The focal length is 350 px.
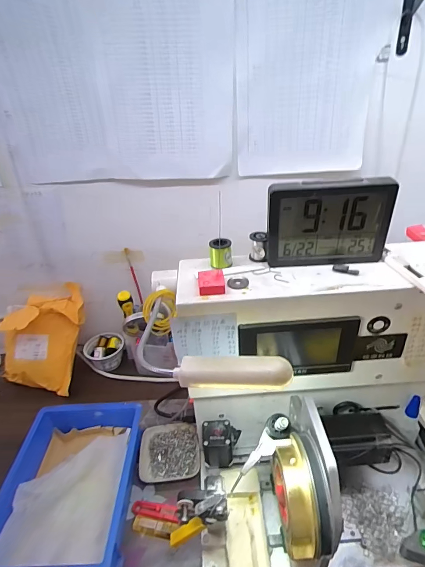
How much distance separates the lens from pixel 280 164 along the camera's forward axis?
618 millimetres

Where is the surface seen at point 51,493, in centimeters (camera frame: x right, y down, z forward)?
(-25.3, 33.0, 55.3)

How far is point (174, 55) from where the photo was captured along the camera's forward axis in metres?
0.523

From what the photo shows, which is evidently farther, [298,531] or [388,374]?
[388,374]

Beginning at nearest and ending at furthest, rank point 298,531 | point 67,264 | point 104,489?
point 298,531, point 104,489, point 67,264

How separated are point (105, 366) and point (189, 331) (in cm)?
45.0

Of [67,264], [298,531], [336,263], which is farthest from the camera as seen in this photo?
[67,264]

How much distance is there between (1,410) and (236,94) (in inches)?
30.08

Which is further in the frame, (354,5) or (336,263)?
(354,5)

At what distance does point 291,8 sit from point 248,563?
0.757 m

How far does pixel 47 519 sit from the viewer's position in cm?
52.1

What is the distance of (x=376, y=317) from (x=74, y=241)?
1.832 ft

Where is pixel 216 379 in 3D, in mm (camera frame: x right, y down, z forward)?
(3, 72, 265)

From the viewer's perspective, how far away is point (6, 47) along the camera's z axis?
1.687 ft

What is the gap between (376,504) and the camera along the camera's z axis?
497 millimetres

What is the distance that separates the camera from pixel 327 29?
0.513 metres

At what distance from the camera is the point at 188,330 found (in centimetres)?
40.3

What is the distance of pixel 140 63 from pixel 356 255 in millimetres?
416

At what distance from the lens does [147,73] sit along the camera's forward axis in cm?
53.3

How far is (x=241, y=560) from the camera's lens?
0.460 metres

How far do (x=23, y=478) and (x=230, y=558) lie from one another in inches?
13.04

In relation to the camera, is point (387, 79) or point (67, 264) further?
point (67, 264)

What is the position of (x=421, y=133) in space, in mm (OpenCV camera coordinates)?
(351, -252, 591)
